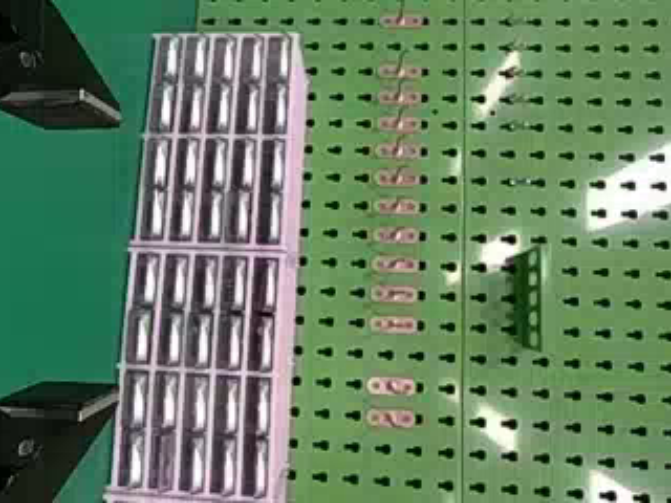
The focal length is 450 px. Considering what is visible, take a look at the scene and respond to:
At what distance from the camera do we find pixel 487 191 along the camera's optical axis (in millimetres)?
777

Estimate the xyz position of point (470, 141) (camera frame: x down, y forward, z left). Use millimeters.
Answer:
(-191, 792, -233)

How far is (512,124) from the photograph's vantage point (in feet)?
2.613

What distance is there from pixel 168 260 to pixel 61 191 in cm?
17.5

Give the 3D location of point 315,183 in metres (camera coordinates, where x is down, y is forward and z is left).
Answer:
(-0.119, 0.791, 0.036)

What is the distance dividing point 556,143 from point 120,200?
0.703 meters

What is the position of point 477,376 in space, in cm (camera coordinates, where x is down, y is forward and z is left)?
(20.0, 73.0, -22.6)

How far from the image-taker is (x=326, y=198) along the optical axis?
0.786 m

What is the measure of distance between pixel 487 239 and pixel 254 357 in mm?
428

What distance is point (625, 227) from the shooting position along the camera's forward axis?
0.758m

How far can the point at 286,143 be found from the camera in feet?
2.120

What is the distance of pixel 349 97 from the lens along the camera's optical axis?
0.813m

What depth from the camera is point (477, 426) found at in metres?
0.738

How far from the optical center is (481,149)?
0.789 metres

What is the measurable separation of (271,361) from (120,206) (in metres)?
0.292

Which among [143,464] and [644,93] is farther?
[644,93]

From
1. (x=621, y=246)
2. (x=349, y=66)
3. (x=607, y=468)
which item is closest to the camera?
(x=607, y=468)

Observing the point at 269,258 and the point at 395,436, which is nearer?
the point at 269,258

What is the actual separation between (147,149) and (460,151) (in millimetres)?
507

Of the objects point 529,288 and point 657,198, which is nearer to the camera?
point 529,288

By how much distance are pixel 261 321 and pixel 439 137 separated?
0.448 metres

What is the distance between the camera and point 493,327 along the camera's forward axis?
29.15 inches

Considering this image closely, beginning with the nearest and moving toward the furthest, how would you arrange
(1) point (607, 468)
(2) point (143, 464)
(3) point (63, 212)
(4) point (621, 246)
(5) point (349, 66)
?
(3) point (63, 212) → (2) point (143, 464) → (1) point (607, 468) → (4) point (621, 246) → (5) point (349, 66)
